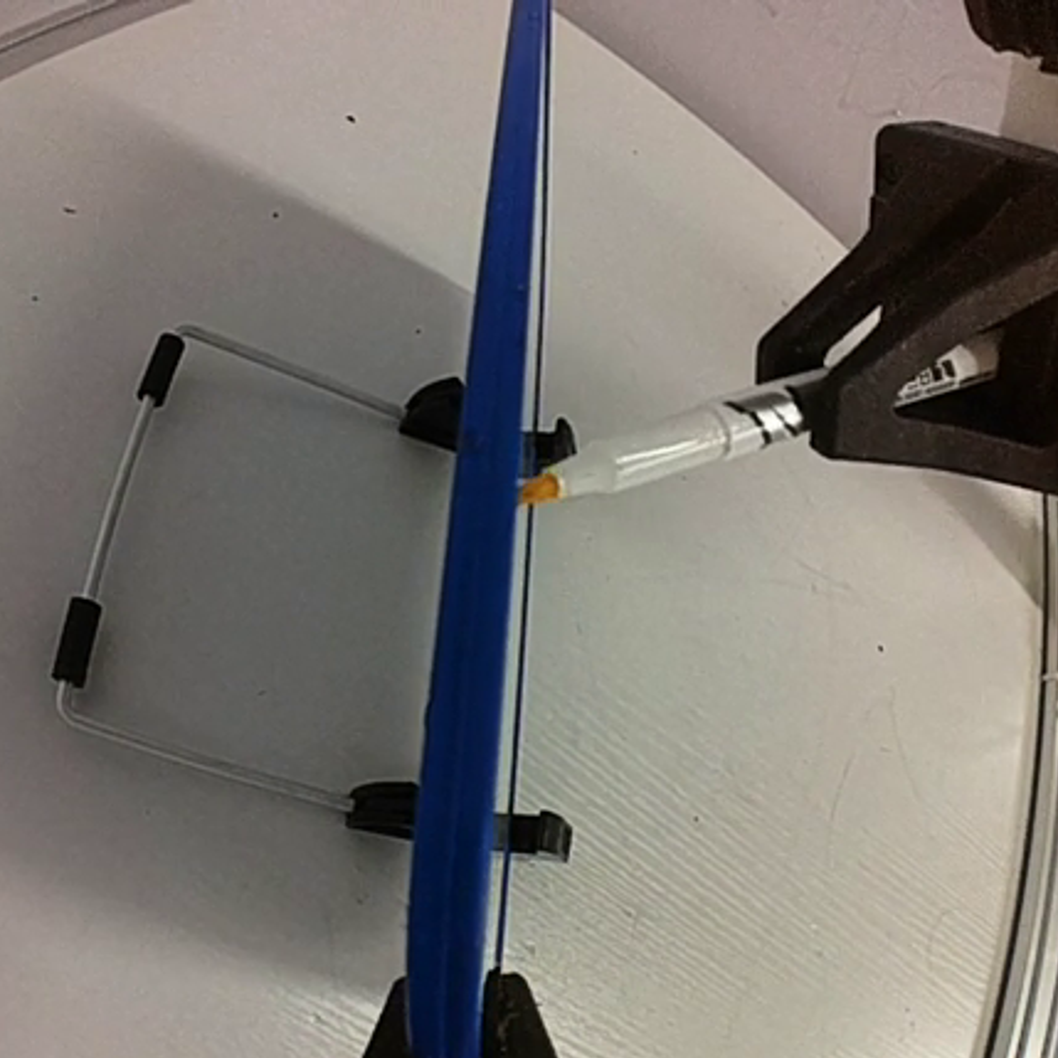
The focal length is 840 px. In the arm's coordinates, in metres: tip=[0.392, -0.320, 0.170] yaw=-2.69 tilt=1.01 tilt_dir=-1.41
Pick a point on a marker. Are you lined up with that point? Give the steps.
Marker: at (738, 425)
Where the gripper would land if lowered straight down: (240, 989)
Gap right in the image ≈ 0.034 m
Gap up in the image ≈ 0.081 m
Image right, in the arm's axes = (cos(yaw), sin(yaw)) = (cos(-2.69), sin(-2.69)) = (-0.900, -0.436)
Image up, in the arm's axes = (-sin(yaw), cos(yaw)) = (0.436, -0.900)
Move = gap right × image right + gap up × image up = 0.034 × (-0.900, -0.436) + 0.081 × (0.436, -0.900) = (0.005, -0.088) m
Target = tip + move = (0.392, -0.320) + (0.005, -0.088) = (0.397, -0.408) m
Length of the move = √(0.005² + (-0.088)²) = 0.088 m
Lined up (within 0.02 m)? 0.088 ≥ 0.02, so no
